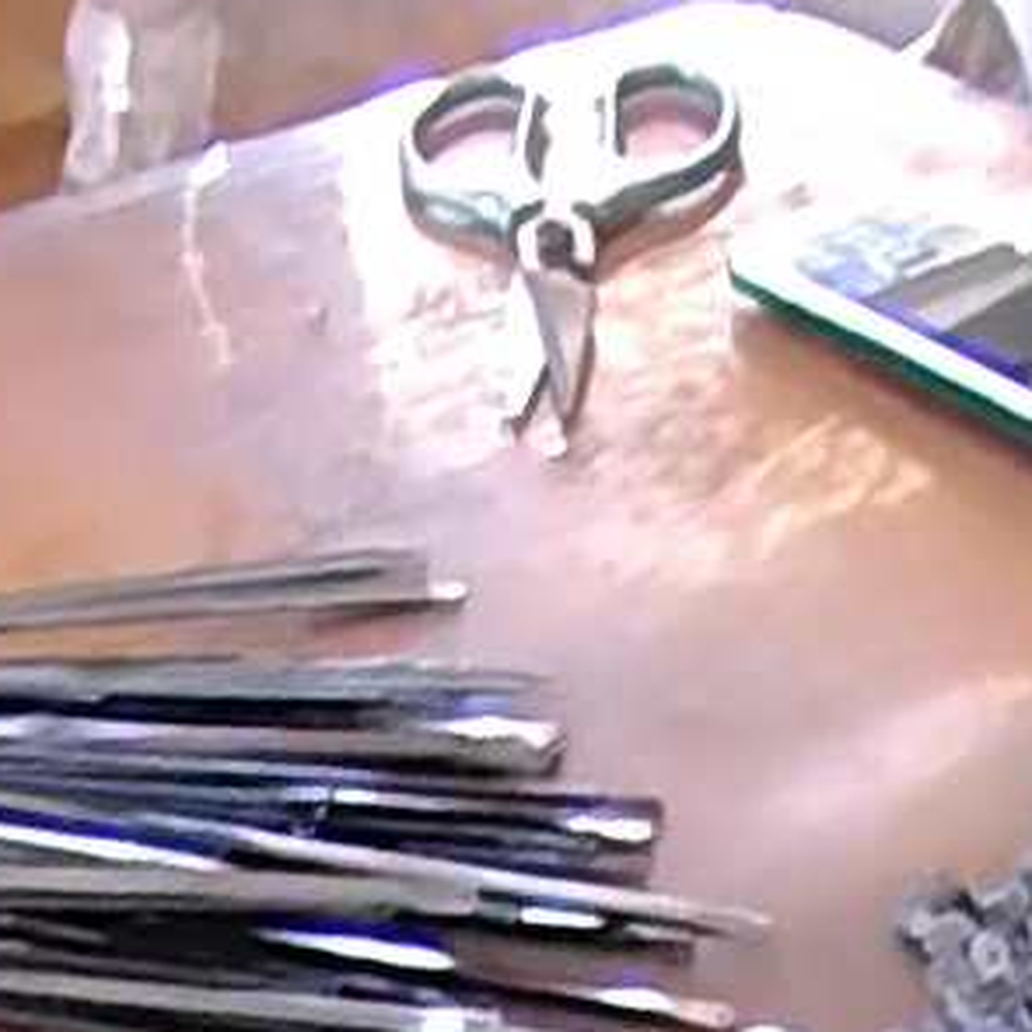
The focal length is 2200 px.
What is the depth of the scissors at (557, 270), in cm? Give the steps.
Edges: (567, 88), (567, 438)
Real span across the line of sight ≈ 9.3 cm
Apparent span = 438 - 88 = 350 px
Depth = focal length × real span / apparent span = 2200 × 9.3 / 350 = 58.5 cm
